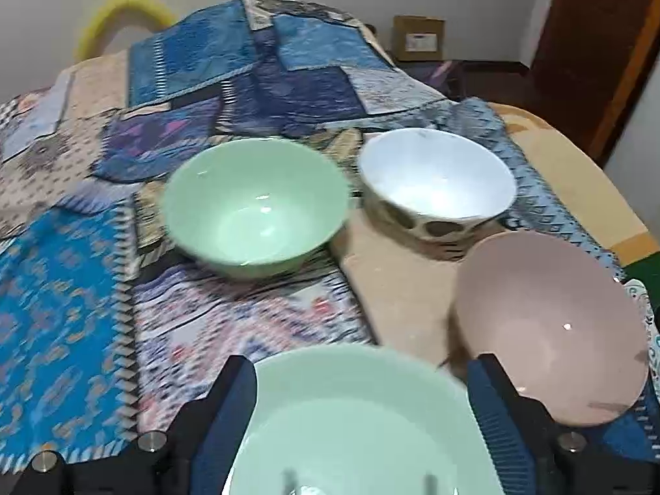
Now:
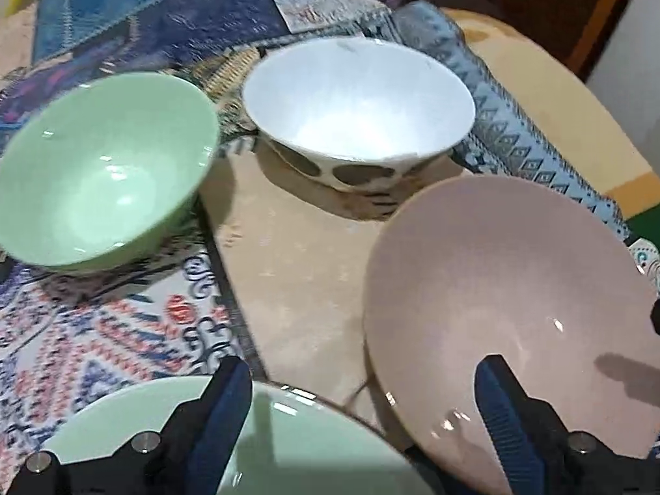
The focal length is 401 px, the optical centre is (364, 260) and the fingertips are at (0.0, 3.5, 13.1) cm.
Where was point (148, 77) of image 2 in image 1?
[287, 145]
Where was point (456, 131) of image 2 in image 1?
[503, 203]
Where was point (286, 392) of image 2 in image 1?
[412, 359]
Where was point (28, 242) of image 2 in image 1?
[208, 248]
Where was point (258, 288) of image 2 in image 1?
[376, 297]
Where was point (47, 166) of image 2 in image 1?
[203, 197]
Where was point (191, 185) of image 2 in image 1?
[337, 224]
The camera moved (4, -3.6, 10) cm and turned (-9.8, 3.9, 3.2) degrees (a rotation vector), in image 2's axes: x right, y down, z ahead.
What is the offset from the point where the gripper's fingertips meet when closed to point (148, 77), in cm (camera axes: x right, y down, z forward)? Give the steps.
Match in image 1: (287, 145)
Lens distortion: too large to triangulate
Depth by eye ≈ 21.1 cm
Right of the camera ≈ -13.9 cm
Down from the camera ≈ -11.8 cm
From the fingertips = (right, down, depth) − fingertips = (-13.9, -11.8, 21.1) − (0.0, 3.5, 13.1) = (-13.9, -15.3, 8.0) cm
Would closing now pinch that exact spot? no
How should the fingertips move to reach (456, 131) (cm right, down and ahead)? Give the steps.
Match in image 1: (503, 203)
Lens distortion: too large to triangulate
Depth by eye ≈ 21.9 cm
Right of the camera ≈ 5.3 cm
Down from the camera ≈ -7.5 cm
From the fingertips = (right, down, depth) − fingertips = (5.3, -7.5, 21.9) − (0.0, 3.5, 13.1) = (5.3, -11.0, 8.8) cm
Would closing now pinch that exact spot? no
